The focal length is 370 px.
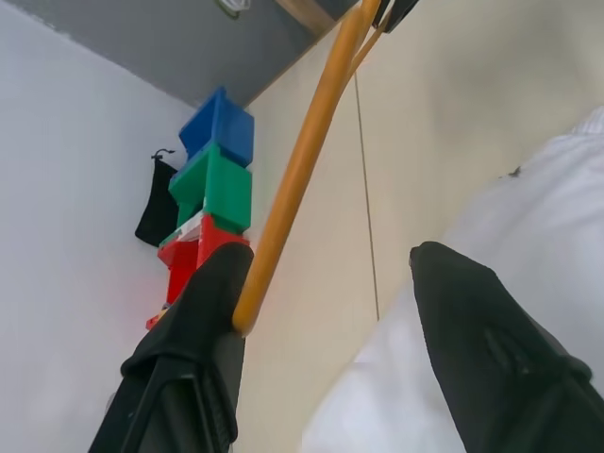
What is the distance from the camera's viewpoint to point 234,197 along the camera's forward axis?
0.555m

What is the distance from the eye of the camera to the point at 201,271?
0.081 m

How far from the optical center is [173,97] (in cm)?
81.0

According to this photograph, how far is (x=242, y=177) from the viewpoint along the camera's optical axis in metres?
0.585

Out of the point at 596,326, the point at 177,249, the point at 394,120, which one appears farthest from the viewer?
the point at 177,249

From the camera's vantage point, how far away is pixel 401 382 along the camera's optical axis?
0.272 metres

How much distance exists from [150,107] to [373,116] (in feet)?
1.757

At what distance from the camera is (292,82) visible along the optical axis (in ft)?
2.017

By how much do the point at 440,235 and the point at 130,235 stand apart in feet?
1.701

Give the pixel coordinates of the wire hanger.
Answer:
[302, 171]

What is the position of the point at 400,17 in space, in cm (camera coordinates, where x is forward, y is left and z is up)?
(20.3, -5.4, 11.7)

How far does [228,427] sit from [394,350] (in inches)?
9.39

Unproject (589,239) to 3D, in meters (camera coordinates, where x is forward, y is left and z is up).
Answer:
(0.202, -0.158, -0.006)

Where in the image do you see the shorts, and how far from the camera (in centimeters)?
(528, 217), 22.6 centimeters

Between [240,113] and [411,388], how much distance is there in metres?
0.531

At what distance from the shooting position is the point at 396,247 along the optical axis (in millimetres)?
337

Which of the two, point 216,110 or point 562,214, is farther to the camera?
point 216,110

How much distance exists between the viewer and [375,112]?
1.379ft

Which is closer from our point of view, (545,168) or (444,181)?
(545,168)
